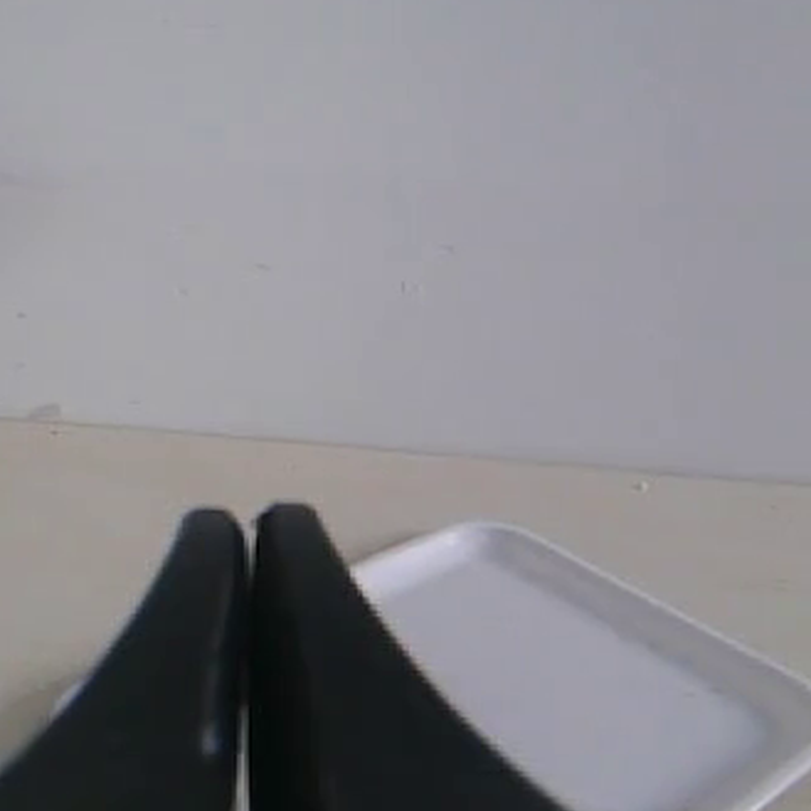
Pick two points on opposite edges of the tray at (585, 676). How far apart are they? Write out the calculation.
True span ≈ 19.6 cm
Opposite edges: (402, 542), (770, 803)
Span in pixels = √((770 - 402)² + (803 - 542)²) = 451 px
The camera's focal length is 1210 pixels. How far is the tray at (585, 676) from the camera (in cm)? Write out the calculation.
Depth = focal length · true span / span in pixels = 1210 · 19.6 / 451 = 52.6 cm
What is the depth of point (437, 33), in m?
0.626
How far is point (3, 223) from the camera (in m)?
0.698
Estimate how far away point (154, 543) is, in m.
0.603
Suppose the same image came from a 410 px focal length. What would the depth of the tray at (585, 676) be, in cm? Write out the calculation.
Depth = focal length · true span / span in pixels = 410 · 19.6 / 451 = 17.8 cm
